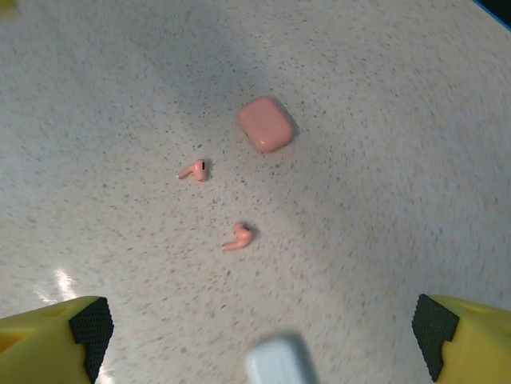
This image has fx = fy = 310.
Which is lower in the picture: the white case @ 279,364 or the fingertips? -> the white case @ 279,364
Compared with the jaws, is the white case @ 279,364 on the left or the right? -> right
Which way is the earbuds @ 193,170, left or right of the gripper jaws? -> left
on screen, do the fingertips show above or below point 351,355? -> above
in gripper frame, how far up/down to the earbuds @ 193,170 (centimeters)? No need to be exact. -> 4 cm down
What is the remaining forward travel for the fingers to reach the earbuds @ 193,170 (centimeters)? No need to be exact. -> 22 cm
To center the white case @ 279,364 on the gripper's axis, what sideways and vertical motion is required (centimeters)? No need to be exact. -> 2 cm right, 15 cm down
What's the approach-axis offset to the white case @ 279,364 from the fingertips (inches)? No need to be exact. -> 4 in
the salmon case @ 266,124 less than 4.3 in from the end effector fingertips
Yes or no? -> no
